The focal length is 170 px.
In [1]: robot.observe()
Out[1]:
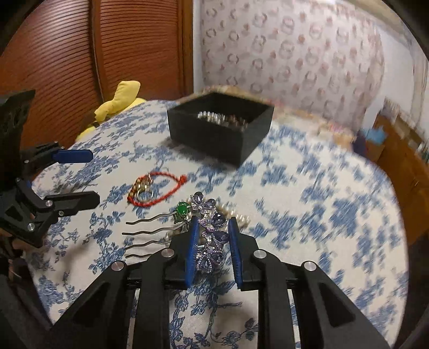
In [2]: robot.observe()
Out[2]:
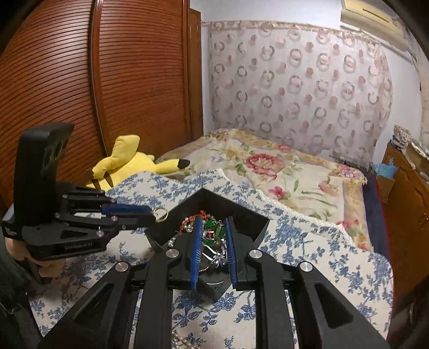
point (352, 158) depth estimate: 1406 millimetres.
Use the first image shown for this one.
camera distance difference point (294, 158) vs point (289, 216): 72 millimetres.
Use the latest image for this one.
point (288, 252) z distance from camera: 232 millimetres.
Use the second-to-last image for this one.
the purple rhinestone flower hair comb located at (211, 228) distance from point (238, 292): 61 millimetres.
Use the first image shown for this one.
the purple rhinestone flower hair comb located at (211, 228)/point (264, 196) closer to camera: The purple rhinestone flower hair comb located at (211, 228).
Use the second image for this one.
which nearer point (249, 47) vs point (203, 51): Point (249, 47).
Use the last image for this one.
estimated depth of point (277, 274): 61 millimetres.
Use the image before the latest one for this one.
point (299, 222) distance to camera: 159 millimetres.
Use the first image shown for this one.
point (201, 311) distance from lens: 102 millimetres.
